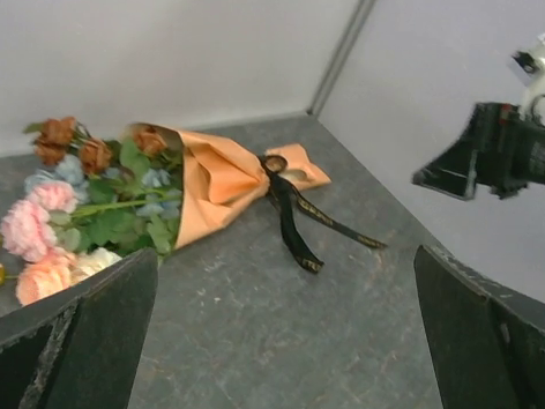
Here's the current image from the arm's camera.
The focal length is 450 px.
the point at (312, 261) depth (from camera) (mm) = 728
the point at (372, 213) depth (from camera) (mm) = 898
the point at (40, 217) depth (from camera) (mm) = 512
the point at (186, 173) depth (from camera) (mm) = 680
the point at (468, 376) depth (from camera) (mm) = 103
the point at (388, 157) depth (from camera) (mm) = 1013
